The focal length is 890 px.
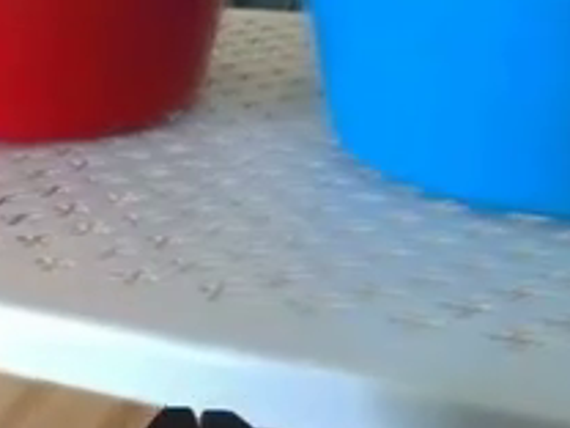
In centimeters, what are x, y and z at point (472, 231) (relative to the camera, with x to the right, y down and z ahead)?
(3.6, 0.4, 18.7)

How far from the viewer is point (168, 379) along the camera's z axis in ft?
0.476

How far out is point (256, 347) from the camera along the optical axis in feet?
0.472

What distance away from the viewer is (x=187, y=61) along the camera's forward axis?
0.756 feet

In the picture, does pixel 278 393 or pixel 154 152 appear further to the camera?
pixel 154 152

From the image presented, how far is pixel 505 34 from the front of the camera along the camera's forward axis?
172mm

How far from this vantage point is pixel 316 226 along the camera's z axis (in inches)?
7.32

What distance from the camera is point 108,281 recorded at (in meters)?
0.160

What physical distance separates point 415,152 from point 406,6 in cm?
3.1

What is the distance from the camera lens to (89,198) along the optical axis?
19.3 cm

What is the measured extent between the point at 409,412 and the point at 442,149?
2.77 inches

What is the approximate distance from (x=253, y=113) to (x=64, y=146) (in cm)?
5.5

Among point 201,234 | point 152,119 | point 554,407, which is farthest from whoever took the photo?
point 152,119

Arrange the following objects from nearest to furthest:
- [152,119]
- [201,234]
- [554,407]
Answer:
[554,407] → [201,234] → [152,119]

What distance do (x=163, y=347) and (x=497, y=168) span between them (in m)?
0.082

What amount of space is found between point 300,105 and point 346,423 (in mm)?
135

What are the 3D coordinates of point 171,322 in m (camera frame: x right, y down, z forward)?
(-0.019, 0.018, 0.149)

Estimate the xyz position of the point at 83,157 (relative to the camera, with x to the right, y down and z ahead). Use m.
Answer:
(-0.049, -0.014, 0.215)

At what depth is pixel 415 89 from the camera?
18.7cm

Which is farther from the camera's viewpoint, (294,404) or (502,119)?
(502,119)

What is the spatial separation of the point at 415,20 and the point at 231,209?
2.03 inches

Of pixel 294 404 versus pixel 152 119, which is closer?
pixel 294 404

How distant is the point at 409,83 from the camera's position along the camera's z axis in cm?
18.7
